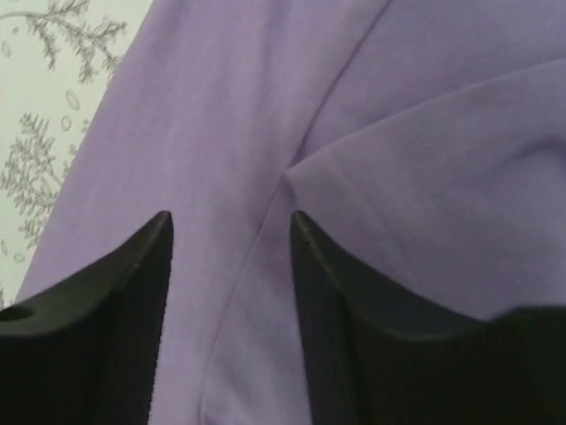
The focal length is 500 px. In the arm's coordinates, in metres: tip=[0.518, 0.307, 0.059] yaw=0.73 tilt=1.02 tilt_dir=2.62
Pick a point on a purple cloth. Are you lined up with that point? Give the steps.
Purple cloth: pixel (383, 46)
Spot straight below the gripper: (276, 217)
Error right in the picture ≈ 0.040 m
Error up in the picture ≈ 0.058 m
Picture right, in the arm's axes = (cos(yaw), sin(yaw)) = (cos(0.73), sin(0.73)) = (0.745, 0.667)
Picture up, in the arm's axes = (-sin(yaw), cos(yaw)) = (-0.667, 0.745)
Move = error right · picture right + error up · picture up = 0.040 · (0.745, 0.667) + 0.058 · (-0.667, 0.745) = (-0.009, 0.070) m
Goal = tip + move = (0.518, 0.307) + (-0.009, 0.070) = (0.509, 0.377) m
Length of the move = √((-0.009)² + 0.070²) = 0.071 m
Lined up (within 0.02 m)? 0.071 ≥ 0.02, so no
